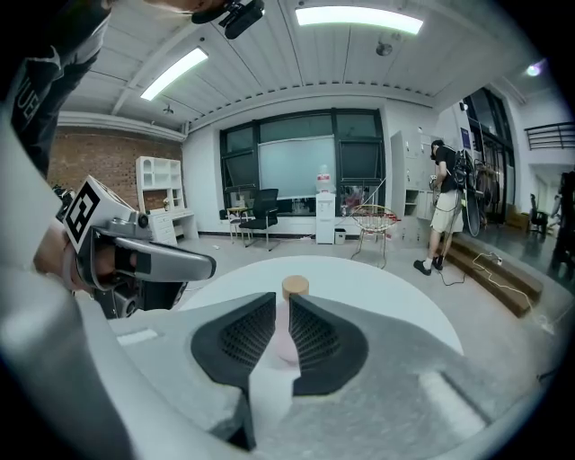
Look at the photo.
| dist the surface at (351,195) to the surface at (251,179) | 7.2 ft. |
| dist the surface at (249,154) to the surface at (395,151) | 9.4 ft. |
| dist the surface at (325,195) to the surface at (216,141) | 9.2 ft. |
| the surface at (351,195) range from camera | 8.3 ft. |
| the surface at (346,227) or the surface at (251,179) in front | The surface at (346,227). |
